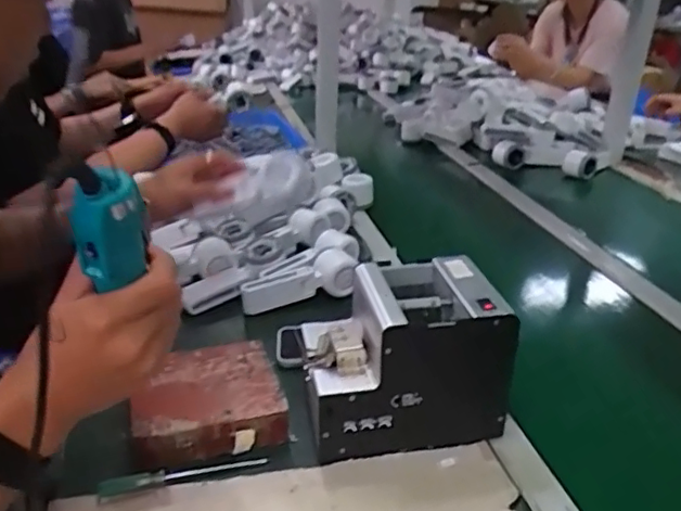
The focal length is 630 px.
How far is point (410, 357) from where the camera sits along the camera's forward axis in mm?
555

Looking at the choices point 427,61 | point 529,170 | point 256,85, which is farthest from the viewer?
point 427,61

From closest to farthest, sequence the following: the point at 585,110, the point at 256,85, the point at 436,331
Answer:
the point at 436,331 → the point at 585,110 → the point at 256,85

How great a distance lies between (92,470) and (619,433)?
0.648m

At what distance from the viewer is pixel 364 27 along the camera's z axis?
2.157 meters

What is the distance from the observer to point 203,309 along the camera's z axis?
813 mm

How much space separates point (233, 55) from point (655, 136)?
126.0 cm

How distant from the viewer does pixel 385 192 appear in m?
1.660

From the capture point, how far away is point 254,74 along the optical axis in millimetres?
2049

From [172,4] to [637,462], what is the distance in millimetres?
1951

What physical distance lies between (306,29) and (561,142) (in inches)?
36.80

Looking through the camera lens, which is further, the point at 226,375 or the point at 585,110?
the point at 585,110

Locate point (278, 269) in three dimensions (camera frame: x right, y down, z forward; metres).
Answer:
(-0.083, 0.019, 0.839)

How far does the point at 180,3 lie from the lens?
6.965ft

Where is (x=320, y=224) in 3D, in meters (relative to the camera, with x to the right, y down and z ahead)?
(-0.031, -0.048, 0.958)

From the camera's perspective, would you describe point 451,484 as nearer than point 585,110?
Yes

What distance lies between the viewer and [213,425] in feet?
1.910

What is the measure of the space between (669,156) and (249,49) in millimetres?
1313

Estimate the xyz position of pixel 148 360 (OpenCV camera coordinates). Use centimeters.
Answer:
(-13.1, 7.2, 42.6)

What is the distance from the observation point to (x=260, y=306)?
32.48 inches

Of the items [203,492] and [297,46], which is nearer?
[203,492]

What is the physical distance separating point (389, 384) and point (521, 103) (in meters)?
1.199

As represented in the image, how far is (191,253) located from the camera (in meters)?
0.894
